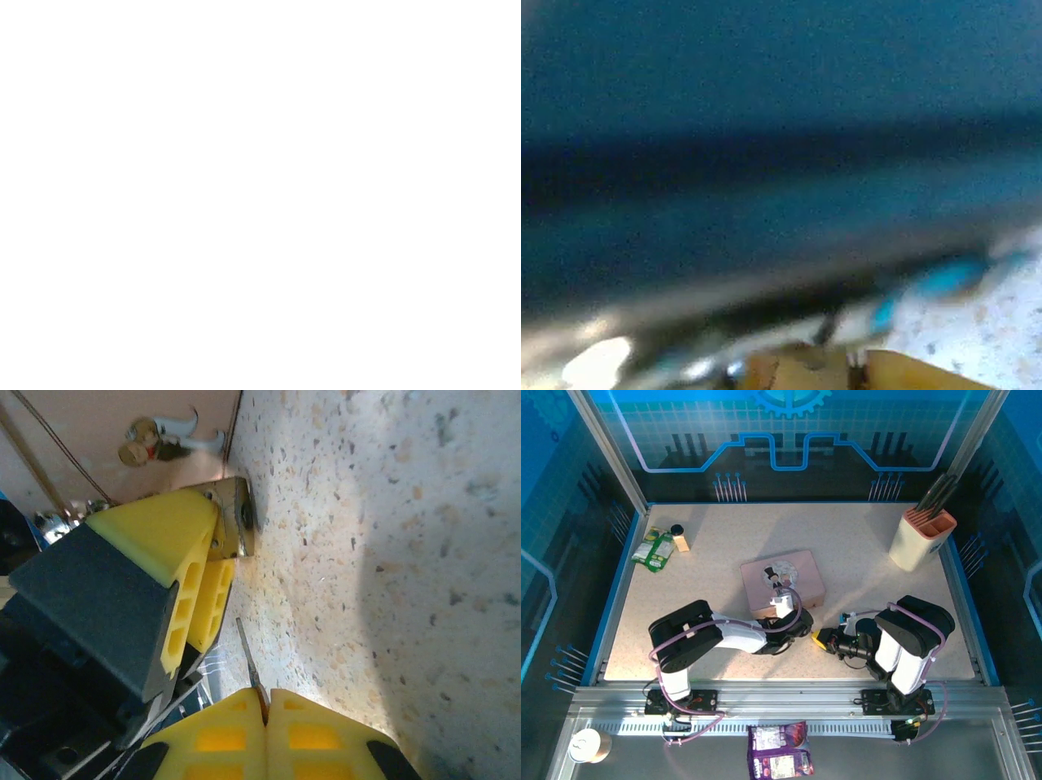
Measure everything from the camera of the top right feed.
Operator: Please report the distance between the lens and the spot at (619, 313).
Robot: 90mm.
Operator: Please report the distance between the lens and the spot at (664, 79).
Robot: 98mm.
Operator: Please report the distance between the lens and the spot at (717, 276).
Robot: 99mm.
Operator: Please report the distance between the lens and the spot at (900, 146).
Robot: 123mm.
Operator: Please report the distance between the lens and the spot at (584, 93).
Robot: 92mm.
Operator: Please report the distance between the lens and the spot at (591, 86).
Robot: 93mm.
